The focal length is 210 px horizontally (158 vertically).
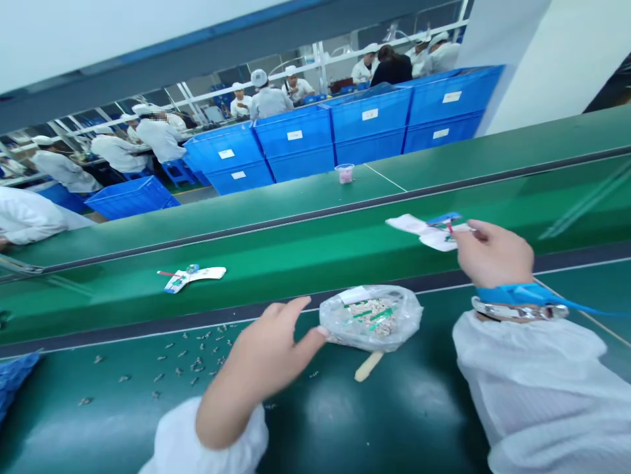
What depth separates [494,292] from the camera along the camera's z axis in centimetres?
24.5

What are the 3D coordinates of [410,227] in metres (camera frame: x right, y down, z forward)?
(0.180, -0.025, 0.438)

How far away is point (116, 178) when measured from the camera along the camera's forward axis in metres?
5.089

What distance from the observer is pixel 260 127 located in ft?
4.616

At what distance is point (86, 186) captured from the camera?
322.6cm

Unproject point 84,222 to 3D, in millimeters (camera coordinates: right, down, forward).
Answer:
(-1415, -119, 1072)

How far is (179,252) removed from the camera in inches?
26.21

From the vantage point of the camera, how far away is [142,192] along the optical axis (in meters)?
1.664

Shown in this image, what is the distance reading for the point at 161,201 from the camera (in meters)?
1.902

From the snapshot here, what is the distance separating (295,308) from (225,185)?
5.818ft

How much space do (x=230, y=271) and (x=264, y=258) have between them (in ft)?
0.322

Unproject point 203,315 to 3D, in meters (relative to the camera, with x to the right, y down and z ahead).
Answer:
(-0.243, 0.225, 0.416)

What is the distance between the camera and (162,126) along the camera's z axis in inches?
102.12

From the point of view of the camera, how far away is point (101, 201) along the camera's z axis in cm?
158.5
